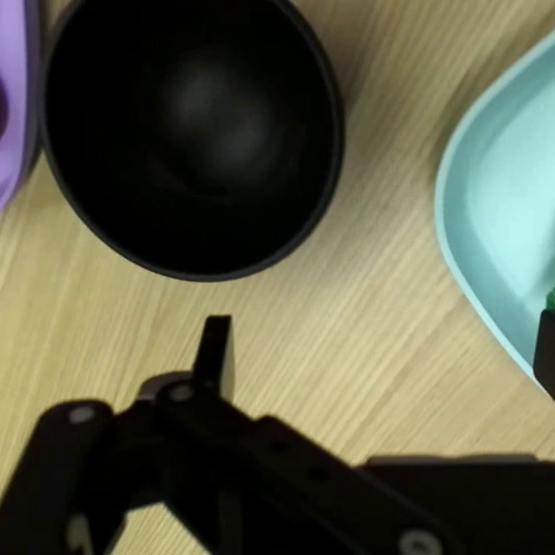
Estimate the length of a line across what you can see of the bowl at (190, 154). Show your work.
True size ≈ 11.3 cm
Edge pixels: (45, 141), (343, 141)
Size in pixels = 343 − 45 = 298 px
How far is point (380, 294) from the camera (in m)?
0.288
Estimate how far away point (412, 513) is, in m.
0.076
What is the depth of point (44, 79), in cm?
20.7
